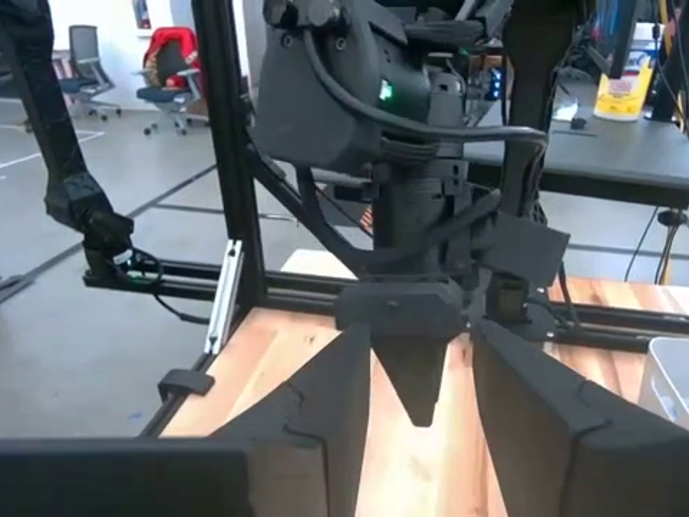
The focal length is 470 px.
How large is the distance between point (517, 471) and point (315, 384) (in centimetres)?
3.9

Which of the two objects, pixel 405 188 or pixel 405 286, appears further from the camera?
pixel 405 188

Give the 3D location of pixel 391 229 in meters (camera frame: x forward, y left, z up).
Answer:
(0.256, -0.026, 0.016)

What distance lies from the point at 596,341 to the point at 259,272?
0.472 metres

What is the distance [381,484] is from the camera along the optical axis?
43.4 cm

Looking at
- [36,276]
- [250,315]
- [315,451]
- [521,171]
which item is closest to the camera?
[315,451]

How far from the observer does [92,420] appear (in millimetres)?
1607

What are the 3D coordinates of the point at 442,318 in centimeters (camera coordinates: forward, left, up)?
(19.5, -4.2, -2.5)

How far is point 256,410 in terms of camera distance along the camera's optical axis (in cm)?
6.5

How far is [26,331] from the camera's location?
6.738ft

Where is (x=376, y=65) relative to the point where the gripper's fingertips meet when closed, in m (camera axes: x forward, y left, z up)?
(0.080, 0.006, 0.098)

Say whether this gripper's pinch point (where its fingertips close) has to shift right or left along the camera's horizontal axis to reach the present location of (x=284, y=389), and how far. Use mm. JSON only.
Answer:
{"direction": "left", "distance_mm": 28}

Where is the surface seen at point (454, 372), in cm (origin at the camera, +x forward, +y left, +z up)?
(56.1, -13.6, -14.0)

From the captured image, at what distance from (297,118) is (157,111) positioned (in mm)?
5739

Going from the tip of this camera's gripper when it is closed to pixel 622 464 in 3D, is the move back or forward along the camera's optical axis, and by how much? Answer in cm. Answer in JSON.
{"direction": "back", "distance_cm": 5.8}

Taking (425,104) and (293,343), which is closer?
(425,104)

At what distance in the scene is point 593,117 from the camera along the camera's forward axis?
1.126 meters

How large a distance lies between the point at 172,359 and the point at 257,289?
4.368ft

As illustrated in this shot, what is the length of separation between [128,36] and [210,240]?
3323 millimetres

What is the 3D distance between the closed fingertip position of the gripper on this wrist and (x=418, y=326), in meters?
0.093

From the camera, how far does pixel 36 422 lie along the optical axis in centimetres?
160.8

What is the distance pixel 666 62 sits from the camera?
1.017 m

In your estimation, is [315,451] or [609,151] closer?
[315,451]

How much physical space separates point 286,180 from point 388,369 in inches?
15.62

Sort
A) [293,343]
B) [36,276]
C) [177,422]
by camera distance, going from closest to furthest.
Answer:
1. [177,422]
2. [293,343]
3. [36,276]

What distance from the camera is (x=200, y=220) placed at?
300.1 centimetres

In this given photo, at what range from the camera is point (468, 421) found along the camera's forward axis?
49.3 centimetres
